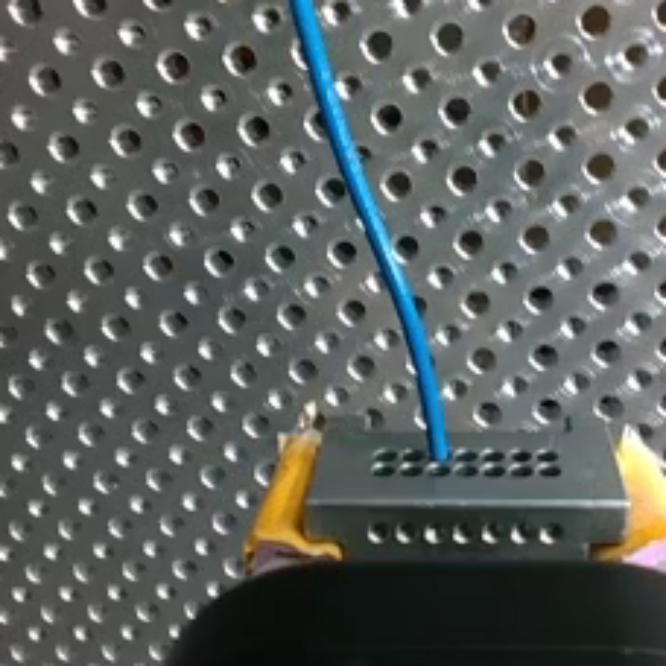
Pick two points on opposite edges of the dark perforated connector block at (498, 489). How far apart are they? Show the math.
Real size ~ 4.0 cm
Edge pixels: (314, 489), (623, 489)
Size in pixels = 623 - 314 = 309 px
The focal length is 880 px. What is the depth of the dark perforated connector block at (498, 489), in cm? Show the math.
Depth = focal length * real size / size in pixels = 880 * 4.0 / 309 = 11.4 cm
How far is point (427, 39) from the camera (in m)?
0.245
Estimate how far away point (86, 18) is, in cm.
25.2
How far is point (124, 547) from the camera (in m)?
0.331
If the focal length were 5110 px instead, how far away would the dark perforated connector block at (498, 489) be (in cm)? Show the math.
Depth = focal length * real size / size in pixels = 5110 * 4.0 / 309 = 66.1 cm
